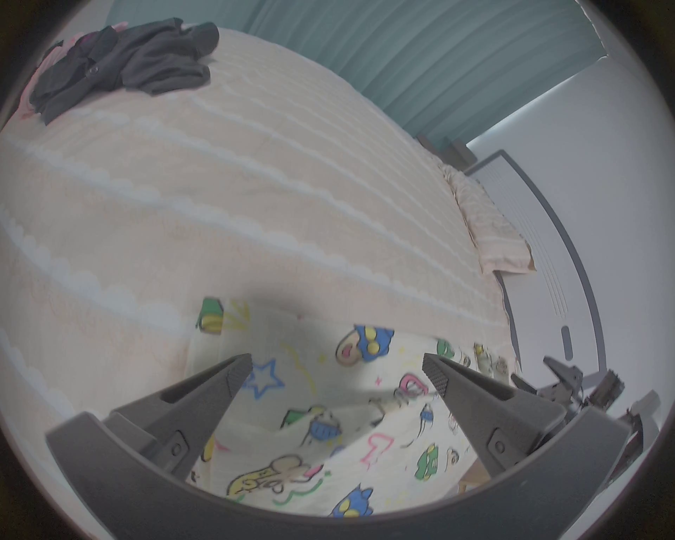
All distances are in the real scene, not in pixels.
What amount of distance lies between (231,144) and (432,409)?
1.050ft

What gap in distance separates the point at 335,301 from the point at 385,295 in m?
0.07

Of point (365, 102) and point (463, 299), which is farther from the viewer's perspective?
point (365, 102)

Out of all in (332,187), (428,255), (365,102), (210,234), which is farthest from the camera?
(365,102)

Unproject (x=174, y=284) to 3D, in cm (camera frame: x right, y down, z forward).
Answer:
(-9.7, 0.9, 8.6)

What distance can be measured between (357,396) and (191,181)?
214 millimetres

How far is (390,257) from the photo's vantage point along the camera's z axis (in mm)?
221

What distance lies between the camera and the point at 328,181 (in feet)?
0.68

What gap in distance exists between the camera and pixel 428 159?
80.8cm

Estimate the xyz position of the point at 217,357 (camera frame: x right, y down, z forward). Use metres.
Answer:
(-0.068, 0.050, 0.086)

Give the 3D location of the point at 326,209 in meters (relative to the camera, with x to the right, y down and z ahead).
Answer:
(-0.011, -0.065, 0.187)

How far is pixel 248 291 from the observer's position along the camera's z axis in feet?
0.37

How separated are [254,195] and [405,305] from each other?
0.19 metres

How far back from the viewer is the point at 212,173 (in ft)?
0.41

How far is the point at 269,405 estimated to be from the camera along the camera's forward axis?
89 mm

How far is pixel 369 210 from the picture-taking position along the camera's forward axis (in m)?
0.23

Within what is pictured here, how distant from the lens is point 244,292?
11.1cm

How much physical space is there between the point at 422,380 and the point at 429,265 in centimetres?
17.9

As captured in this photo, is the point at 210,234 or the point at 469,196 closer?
the point at 210,234

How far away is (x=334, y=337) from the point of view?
13.1 cm

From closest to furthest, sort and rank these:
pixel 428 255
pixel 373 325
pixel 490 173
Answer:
1. pixel 373 325
2. pixel 428 255
3. pixel 490 173

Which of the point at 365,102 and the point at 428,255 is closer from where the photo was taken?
the point at 428,255
